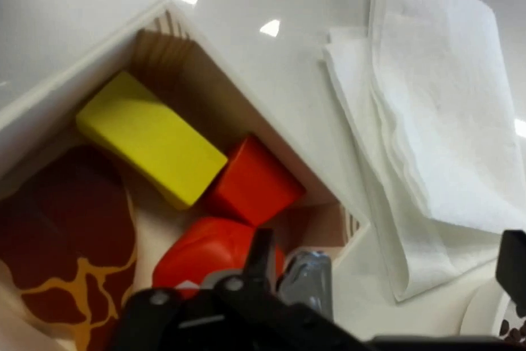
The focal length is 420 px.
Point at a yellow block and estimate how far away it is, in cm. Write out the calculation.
Position in the image: (124, 119)
Opposite edges: (131, 164), (173, 111)
Size in pixels = √((173 − 131)² + (164 − 111)²) = 68 px
True size ≈ 3.0 cm
Distance = focal length × true size ÷ size in pixels = 420 × 3.0 ÷ 68 = 18.5 cm
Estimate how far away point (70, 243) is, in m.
0.18
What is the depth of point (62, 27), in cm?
20.1
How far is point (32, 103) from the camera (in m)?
0.14
